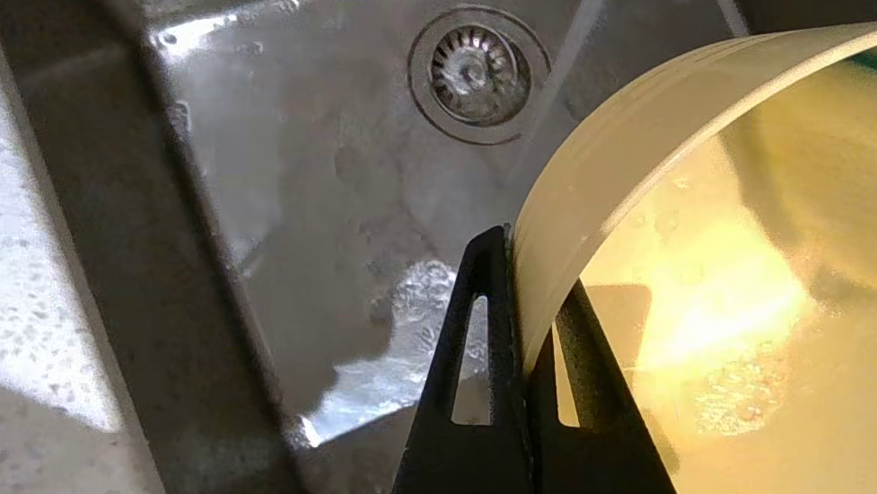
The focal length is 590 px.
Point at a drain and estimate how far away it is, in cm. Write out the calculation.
Location: (479, 64)
Endpoints: (412, 47), (530, 96)
Apparent span = √((530 - 412)² + (96 - 47)²) = 128 px
True span ≈ 10.3 cm
Depth = focal length × true span / apparent span = 590 × 10.3 / 128 = 47.5 cm
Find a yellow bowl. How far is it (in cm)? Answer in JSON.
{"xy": [822, 390], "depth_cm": 15.1}
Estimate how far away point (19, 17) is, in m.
0.250
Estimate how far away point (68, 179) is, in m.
0.233
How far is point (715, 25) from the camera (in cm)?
49.9
